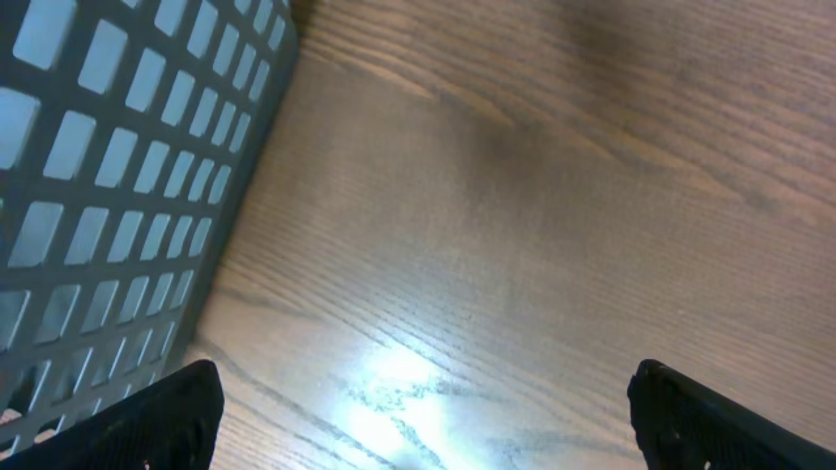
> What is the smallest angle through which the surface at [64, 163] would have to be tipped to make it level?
About 83 deg.
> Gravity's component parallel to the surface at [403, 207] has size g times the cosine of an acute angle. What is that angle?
About 90 deg.
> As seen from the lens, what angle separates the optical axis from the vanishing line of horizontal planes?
About 82 deg.
